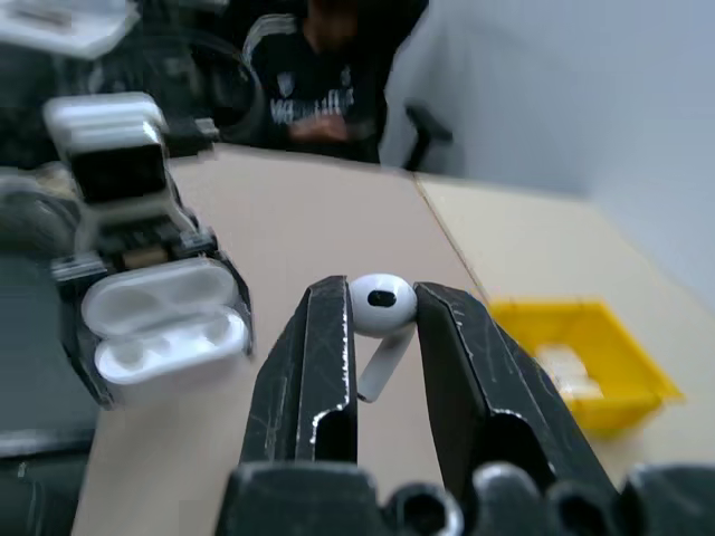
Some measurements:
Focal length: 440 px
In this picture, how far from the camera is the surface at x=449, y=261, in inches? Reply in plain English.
From where the picture was taken, the surface at x=449, y=261 is about 21.8 in away.
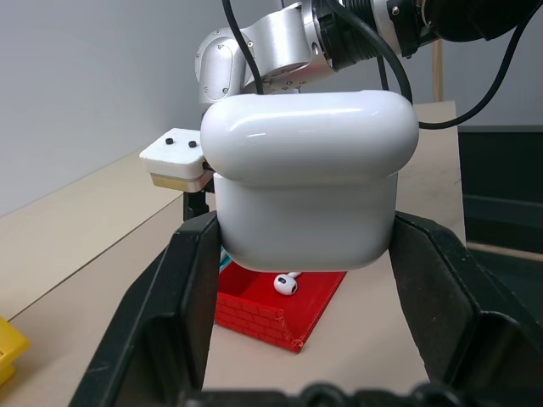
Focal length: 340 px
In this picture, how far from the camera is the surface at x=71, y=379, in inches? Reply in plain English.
From where the picture was taken, the surface at x=71, y=379 is about 8.8 in away.
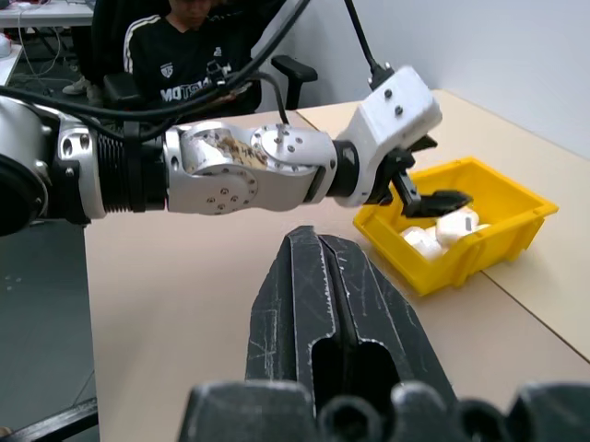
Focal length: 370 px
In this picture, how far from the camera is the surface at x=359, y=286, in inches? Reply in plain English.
From where the picture was taken, the surface at x=359, y=286 is about 2.7 in away.
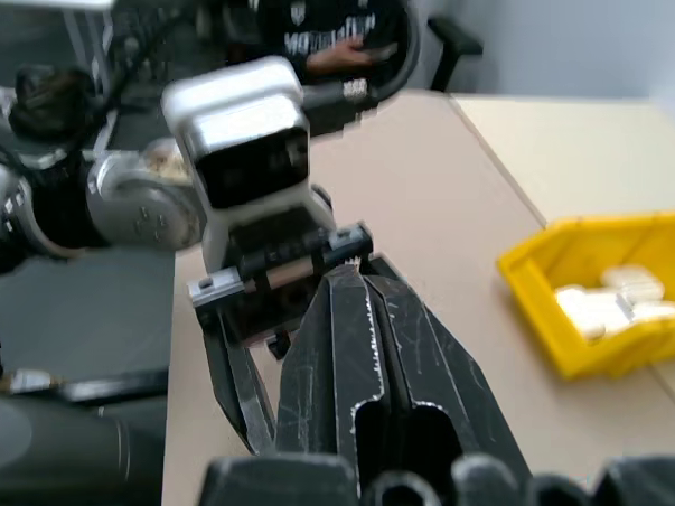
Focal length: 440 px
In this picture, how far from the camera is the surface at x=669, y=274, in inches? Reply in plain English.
From where the picture was taken, the surface at x=669, y=274 is about 15.8 in away.
